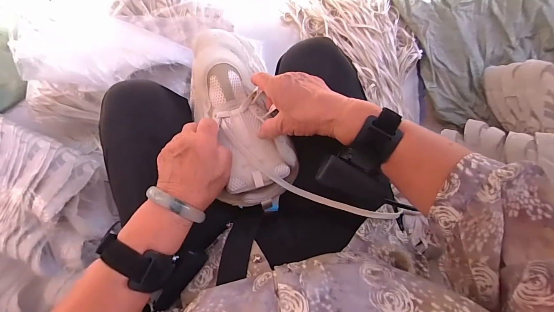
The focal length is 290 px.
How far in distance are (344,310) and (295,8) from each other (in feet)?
2.881

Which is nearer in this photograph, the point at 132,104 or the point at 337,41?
the point at 132,104

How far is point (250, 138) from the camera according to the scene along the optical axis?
373 mm

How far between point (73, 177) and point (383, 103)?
807 mm

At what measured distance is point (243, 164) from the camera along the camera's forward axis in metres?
0.362

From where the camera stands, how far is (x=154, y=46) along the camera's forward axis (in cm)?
68.6

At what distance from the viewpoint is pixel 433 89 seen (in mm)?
899

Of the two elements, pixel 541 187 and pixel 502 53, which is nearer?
pixel 541 187

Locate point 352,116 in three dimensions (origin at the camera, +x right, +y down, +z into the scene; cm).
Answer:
(7.3, -3.8, 28.4)

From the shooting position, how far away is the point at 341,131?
11.59 inches

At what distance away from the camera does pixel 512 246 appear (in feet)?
0.760

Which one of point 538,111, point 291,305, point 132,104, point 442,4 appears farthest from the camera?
point 442,4

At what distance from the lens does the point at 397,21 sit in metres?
0.909

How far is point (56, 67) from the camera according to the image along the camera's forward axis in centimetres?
62.5

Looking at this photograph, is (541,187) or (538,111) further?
(538,111)

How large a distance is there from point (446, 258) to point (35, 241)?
2.451 ft

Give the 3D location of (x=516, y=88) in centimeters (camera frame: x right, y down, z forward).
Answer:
(70.0, -19.8, 86.1)

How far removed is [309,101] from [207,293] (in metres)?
0.205

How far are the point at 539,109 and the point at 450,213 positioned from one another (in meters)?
0.797

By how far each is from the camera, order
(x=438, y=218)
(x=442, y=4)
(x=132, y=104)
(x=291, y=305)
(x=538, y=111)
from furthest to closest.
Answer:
(x=442, y=4) → (x=538, y=111) → (x=132, y=104) → (x=438, y=218) → (x=291, y=305)

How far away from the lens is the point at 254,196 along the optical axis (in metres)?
0.386

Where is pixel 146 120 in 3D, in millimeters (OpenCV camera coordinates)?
(-161, -44, 365)

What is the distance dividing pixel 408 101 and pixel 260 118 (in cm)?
67.9
